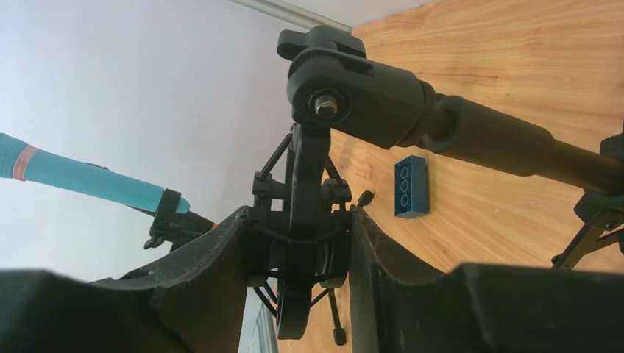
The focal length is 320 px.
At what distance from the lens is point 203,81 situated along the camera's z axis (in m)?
0.684

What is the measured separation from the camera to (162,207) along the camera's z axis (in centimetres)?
38.6

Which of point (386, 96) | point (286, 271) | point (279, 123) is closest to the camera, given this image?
point (386, 96)

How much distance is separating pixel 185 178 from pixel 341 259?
0.677m

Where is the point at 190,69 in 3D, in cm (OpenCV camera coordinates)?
(-25.1, -22.4, 67.1)

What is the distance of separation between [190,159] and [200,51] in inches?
9.37

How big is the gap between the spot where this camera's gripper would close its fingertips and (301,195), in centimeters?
3.0

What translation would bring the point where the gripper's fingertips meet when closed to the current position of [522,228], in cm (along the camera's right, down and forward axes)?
(16.4, 2.2, 8.3)

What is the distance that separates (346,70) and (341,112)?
0.013 metres

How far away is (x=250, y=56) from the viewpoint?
2.266 feet

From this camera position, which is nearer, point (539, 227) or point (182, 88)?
point (539, 227)

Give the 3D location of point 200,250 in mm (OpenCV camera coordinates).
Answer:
(-31, 22, 91)

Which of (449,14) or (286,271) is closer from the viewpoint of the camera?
(286,271)

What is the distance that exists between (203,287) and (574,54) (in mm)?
283

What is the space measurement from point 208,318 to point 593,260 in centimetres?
22.3

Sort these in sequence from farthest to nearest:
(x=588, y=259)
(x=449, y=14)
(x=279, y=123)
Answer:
(x=279, y=123), (x=449, y=14), (x=588, y=259)

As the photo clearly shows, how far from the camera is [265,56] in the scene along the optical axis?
0.698 metres

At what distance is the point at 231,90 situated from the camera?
702mm

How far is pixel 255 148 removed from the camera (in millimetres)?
752

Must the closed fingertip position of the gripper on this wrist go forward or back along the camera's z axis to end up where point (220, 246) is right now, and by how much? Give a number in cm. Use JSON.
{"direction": "back", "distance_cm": 5.6}

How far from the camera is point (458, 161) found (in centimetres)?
30.7

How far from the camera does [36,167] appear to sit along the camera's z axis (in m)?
0.324

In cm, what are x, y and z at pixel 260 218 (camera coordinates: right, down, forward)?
(-2.1, 1.9, 13.4)

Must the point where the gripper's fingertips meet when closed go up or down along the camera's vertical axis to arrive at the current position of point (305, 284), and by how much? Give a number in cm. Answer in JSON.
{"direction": "down", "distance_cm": 2.7}

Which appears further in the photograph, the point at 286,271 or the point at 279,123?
the point at 279,123

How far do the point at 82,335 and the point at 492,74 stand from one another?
33.7cm

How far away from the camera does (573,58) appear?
223 mm
